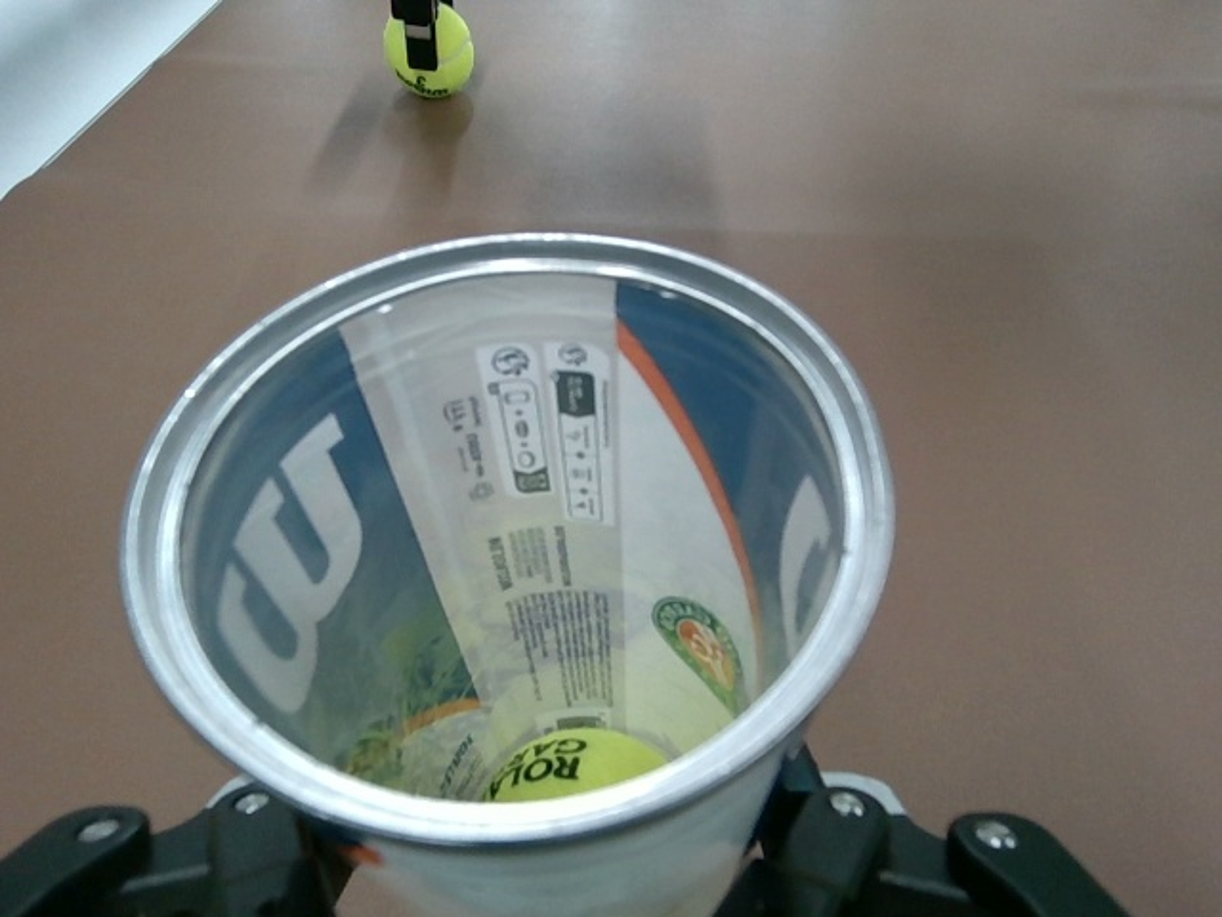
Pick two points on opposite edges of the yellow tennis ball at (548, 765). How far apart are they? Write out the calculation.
True size: about 4.2 cm
Opposite edges: (493, 779), (645, 743)
Size in pixels = sqrt((645 - 493)^2 + (779 - 743)^2) = 156 px
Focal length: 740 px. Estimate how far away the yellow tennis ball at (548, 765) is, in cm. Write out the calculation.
Depth = focal length * true size / size in pixels = 740 * 4.2 / 156 = 19.9 cm
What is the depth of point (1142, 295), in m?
0.430
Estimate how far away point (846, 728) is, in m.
0.264
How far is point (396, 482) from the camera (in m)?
0.148
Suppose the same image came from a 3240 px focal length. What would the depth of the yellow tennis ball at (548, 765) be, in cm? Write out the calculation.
Depth = focal length * true size / size in pixels = 3240 * 4.2 / 156 = 87.2 cm
